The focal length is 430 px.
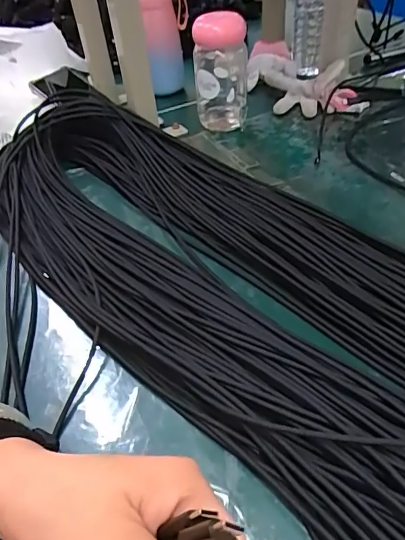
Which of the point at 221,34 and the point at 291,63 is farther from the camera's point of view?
the point at 291,63

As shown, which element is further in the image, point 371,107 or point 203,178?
point 371,107

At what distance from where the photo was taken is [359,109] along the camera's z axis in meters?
0.692

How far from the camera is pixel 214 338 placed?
0.329m

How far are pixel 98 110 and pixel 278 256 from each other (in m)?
0.349

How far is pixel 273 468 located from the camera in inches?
10.21

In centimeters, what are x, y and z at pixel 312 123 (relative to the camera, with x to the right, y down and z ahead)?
(16.5, -21.5, 67.9)

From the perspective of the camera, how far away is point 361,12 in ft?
3.177

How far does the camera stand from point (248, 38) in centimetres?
107.8

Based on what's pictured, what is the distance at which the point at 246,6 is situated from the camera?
127.3cm

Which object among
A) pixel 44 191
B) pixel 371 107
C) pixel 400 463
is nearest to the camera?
pixel 400 463

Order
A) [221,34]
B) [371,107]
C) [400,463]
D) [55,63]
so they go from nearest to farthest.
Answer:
[400,463] → [221,34] → [371,107] → [55,63]

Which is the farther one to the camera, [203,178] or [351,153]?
[351,153]

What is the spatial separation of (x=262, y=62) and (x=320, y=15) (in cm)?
11.4

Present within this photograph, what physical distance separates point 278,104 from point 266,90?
0.358 feet

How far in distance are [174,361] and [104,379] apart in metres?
0.067

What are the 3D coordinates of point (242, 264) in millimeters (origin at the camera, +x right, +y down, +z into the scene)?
(39, -4, 428)

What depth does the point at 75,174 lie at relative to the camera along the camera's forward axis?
605 mm

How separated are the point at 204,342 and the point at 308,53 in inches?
26.09

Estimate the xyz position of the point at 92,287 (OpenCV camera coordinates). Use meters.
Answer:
(-0.102, 0.018, 0.403)

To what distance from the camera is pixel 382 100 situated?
28.16 inches

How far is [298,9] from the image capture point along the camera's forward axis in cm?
79.5

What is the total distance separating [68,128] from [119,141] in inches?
2.74
